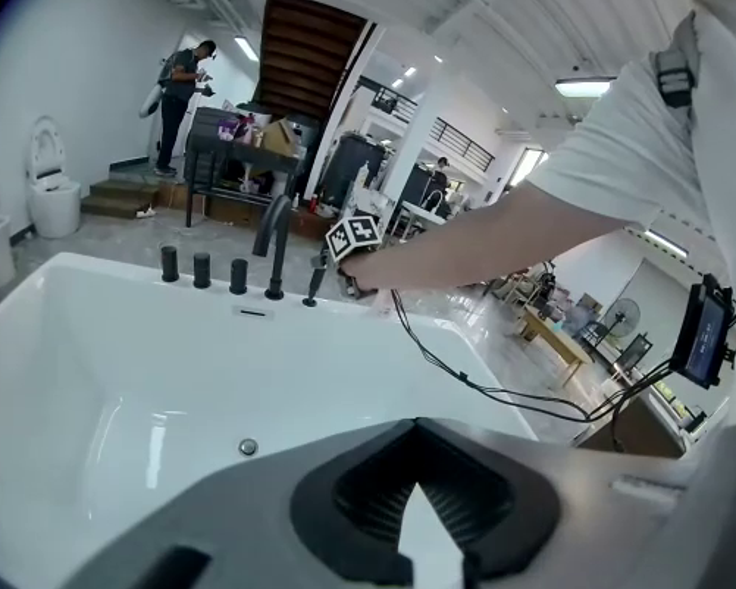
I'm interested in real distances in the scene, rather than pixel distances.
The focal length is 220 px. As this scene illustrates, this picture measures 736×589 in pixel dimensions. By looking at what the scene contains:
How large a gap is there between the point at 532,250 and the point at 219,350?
0.633m

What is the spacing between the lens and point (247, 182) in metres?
2.161

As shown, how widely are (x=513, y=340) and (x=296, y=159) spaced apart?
3.131 m

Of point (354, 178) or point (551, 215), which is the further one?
point (354, 178)

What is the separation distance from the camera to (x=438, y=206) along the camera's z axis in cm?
303.0

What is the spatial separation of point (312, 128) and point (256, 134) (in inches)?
46.93

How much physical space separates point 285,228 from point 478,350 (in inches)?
79.30

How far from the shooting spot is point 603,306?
143.21 inches

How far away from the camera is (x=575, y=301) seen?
4290 mm

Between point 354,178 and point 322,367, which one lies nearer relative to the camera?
point 322,367

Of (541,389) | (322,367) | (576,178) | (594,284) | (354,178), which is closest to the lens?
(576,178)

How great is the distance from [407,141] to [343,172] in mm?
854

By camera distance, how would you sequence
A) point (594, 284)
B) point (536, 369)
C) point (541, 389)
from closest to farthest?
point (541, 389) < point (536, 369) < point (594, 284)

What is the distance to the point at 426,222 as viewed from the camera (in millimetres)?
2856

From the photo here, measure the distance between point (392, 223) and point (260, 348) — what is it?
2.927 m

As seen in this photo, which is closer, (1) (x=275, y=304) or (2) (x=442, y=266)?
(2) (x=442, y=266)

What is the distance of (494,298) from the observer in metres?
3.527

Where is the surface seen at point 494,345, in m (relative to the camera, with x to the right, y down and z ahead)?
(1.358, 0.551, 2.115)

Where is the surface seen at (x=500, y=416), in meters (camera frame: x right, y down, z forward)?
(0.388, 0.367, 0.533)

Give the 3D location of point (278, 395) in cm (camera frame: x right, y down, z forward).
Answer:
(-19.3, 20.7, 43.2)

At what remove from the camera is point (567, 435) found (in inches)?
47.72

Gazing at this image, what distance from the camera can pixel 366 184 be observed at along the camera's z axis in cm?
257.7

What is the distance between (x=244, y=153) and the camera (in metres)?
1.774
